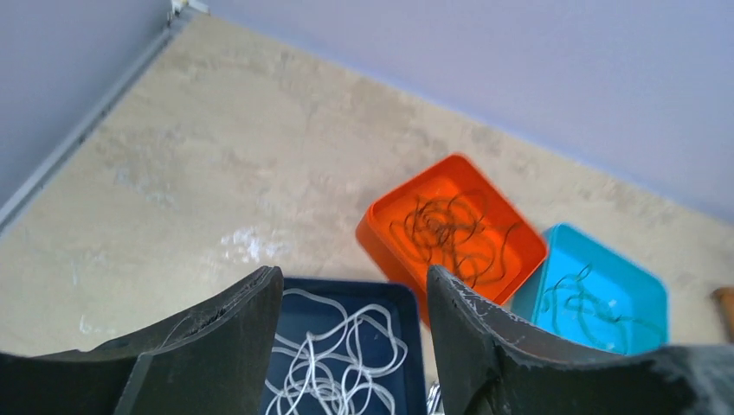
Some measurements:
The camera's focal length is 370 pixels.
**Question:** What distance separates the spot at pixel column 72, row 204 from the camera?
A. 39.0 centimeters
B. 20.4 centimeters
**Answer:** A

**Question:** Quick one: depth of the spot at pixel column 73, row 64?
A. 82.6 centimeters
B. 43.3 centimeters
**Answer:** B

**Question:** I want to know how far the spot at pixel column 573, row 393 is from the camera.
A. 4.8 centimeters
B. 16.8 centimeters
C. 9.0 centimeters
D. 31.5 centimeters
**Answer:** A

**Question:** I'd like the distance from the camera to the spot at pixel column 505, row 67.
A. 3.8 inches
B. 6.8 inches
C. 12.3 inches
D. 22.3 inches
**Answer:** D

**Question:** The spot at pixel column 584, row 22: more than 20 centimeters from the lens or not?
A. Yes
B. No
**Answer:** A

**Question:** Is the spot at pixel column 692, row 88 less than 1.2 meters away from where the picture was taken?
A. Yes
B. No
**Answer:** A

